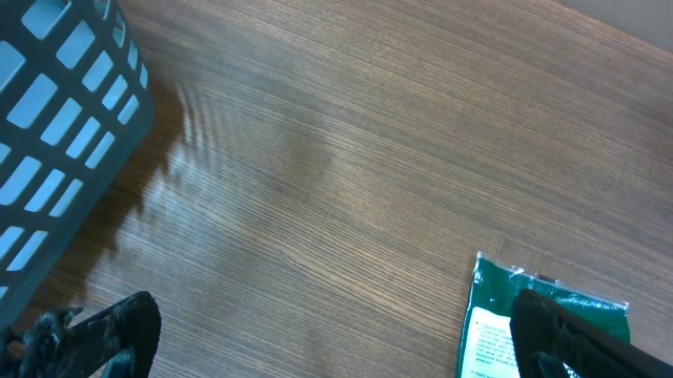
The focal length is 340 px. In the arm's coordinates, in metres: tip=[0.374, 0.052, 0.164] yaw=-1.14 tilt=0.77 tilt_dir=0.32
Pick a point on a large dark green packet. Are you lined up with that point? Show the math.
Large dark green packet: pixel (494, 326)
Going straight down, the gripper lands at: (312, 301)
Offset right in the image ≈ 0.142 m
Offset up in the image ≈ -0.018 m
Image right, in the arm's axes = (cos(yaw), sin(yaw)) = (cos(-1.14), sin(-1.14)) = (0.418, -0.909)
Image up, in the arm's axes = (-sin(yaw), cos(yaw)) = (0.909, 0.418)
Move = offset right * image right + offset up * image up = 0.142 * (0.418, -0.909) + (-0.018) * (0.909, 0.418) = (0.043, -0.137) m
Target = tip + move = (0.374, 0.052) + (0.043, -0.137) = (0.417, -0.085) m
Distance to move = sqrt(0.043^2 + (-0.137)^2) = 0.144 m
Lined up (within 0.02 m)? 0.144 >= 0.02, so no
